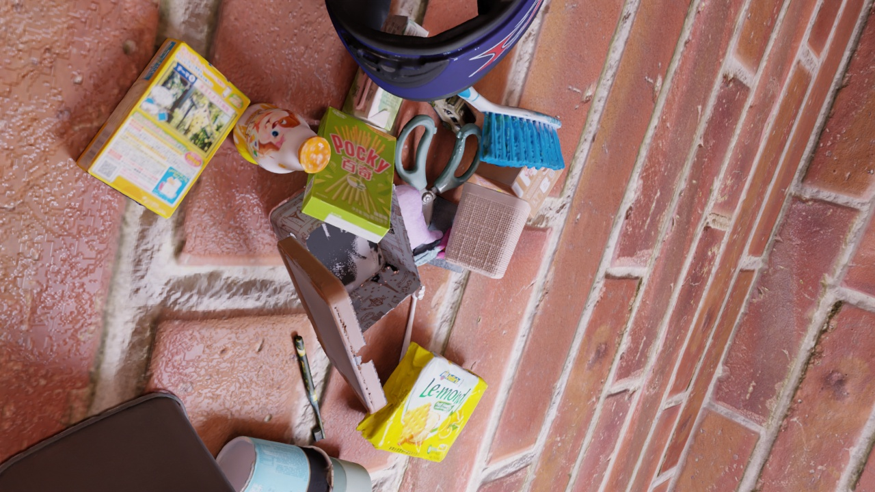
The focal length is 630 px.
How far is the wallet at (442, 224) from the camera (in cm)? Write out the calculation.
Edge pixels: (438, 195), (446, 269)
Real size across the view ≈ 10.9 cm
Apparent size = sqrt((446 - 438)^2 + (269 - 195)^2) = 74 px
Distance from the camera = focal length * real size / apparent size = 630 * 10.9 / 74 = 92.8 cm
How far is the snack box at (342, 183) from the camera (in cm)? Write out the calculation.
Edge pixels: (366, 123), (341, 229)
Real size across the view ≈ 11.4 cm
Apparent size = sqrt((366 - 341)^2 + (229 - 123)^2) = 109 px
Distance from the camera = focal length * real size / apparent size = 630 * 11.4 / 109 = 65.9 cm
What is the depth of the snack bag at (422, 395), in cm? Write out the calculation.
Edge pixels: (443, 357), (384, 450)
Real size across the view ≈ 17.2 cm
Apparent size = sqrt((443 - 384)^2 + (450 - 357)^2) = 110 px
Distance from the camera = focal length * real size / apparent size = 630 * 17.2 / 110 = 98.5 cm
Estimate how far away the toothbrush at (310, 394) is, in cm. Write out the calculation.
Edge pixels: (298, 334), (320, 440)
Real size across the view ≈ 14.3 cm
Apparent size = sqrt((320 - 298)^2 + (440 - 334)^2) = 108 px
Distance from the camera = focal length * real size / apparent size = 630 * 14.3 / 108 = 83.4 cm
